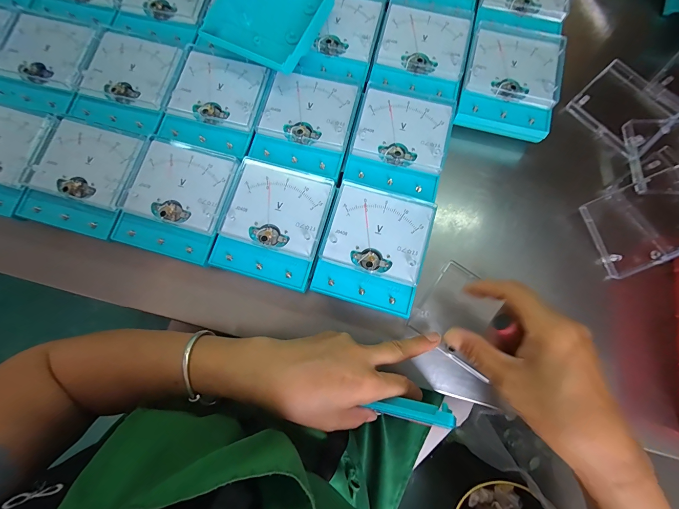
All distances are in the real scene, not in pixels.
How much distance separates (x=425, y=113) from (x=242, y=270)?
0.252 meters

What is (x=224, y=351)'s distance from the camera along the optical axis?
9.53 inches

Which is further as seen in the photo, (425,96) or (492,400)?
(425,96)

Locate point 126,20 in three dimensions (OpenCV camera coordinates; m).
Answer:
(-0.249, -0.274, 0.343)

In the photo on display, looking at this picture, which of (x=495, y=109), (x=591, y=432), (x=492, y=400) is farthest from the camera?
(x=495, y=109)

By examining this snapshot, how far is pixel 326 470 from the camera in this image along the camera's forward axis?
347 millimetres

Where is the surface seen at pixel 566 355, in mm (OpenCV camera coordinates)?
(144, 64, 186)

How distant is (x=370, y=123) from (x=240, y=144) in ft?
0.457

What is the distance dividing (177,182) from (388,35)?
282 mm

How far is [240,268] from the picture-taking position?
0.289m

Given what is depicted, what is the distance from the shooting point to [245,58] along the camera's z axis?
0.322 meters

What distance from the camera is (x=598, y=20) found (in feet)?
1.273

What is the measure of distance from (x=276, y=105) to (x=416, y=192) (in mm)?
177

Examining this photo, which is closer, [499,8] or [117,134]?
[117,134]

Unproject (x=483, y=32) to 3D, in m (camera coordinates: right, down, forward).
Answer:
(0.159, -0.246, 0.325)

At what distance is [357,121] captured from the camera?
31.2 centimetres

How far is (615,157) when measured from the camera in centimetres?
35.0

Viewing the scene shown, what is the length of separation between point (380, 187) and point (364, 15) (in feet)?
0.687

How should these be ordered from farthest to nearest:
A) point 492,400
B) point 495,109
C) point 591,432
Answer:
1. point 495,109
2. point 492,400
3. point 591,432

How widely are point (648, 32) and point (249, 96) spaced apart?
0.520 metres

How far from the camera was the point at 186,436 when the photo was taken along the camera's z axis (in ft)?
0.712

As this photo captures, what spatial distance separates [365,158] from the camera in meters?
0.308

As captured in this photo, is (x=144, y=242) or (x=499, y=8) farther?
(x=499, y=8)
